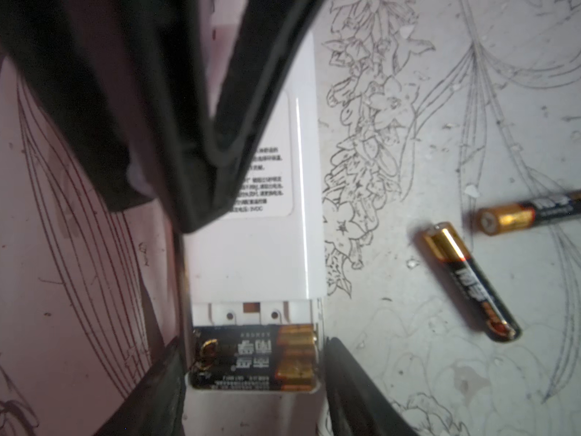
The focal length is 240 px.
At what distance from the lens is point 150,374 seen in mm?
70

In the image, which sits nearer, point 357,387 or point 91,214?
point 357,387

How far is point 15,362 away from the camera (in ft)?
0.29

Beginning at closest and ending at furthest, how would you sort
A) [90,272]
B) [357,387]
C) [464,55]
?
[357,387] → [90,272] → [464,55]

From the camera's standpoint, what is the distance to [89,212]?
0.10 metres

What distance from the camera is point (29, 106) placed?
9.5cm

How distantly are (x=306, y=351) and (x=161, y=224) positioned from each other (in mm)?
73

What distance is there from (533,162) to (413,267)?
6.3 centimetres

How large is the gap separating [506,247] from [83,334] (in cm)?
17.5

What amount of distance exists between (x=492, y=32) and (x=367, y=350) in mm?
136

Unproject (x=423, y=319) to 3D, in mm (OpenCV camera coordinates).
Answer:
(51, 37, 106)

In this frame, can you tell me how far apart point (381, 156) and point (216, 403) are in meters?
0.12

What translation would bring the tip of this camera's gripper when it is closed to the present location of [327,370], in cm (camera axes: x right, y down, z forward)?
(2.8, 0.3, 0.0)

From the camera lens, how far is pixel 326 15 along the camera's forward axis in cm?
11.1

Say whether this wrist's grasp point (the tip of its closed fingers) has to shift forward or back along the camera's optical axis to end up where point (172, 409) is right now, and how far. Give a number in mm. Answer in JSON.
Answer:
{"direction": "back", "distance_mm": 17}

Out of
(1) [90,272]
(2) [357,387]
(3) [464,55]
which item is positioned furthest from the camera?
(3) [464,55]

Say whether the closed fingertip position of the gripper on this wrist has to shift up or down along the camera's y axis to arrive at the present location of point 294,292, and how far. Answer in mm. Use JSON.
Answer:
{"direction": "up", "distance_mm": 26}

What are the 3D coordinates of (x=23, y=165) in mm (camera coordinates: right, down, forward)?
(-120, -22, 93)

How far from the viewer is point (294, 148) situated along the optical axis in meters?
0.08

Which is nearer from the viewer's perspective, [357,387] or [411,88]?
[357,387]

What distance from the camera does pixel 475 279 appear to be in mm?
99

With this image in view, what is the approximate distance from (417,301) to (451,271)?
16 millimetres

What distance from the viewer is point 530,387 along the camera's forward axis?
0.11 metres

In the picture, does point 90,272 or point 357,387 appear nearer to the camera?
point 357,387

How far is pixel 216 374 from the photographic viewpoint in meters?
0.08

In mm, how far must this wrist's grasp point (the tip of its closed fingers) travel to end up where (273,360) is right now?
14

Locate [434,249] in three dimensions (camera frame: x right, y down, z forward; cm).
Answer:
(5.4, 1.1, 10.3)
